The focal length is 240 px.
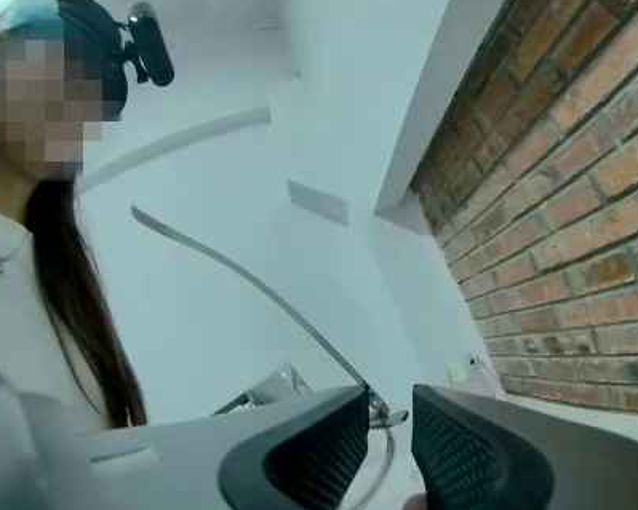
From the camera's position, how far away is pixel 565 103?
7.71 inches

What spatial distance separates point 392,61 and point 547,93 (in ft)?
0.907

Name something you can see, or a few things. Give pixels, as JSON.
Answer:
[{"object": "hinge", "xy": [381, 414]}]

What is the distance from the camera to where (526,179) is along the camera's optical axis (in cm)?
31.1

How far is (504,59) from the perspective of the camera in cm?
27.1

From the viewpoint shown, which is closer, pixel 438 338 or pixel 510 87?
pixel 510 87

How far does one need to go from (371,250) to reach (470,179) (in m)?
0.364

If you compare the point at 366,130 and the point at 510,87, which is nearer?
the point at 510,87

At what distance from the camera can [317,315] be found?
746mm

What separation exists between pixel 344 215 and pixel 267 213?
27.4cm

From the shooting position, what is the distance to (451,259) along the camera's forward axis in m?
0.636

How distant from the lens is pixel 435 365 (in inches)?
23.42

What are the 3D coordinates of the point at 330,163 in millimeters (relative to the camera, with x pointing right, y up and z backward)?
(30, 322, -841)

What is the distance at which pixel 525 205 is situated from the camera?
0.328 metres

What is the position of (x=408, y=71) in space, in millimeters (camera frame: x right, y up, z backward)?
(130, 318, -337)

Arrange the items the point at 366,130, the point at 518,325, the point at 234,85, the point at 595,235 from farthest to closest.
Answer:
1. the point at 234,85
2. the point at 366,130
3. the point at 518,325
4. the point at 595,235

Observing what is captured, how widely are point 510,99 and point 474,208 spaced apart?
25.6 centimetres

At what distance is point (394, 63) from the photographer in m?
0.366
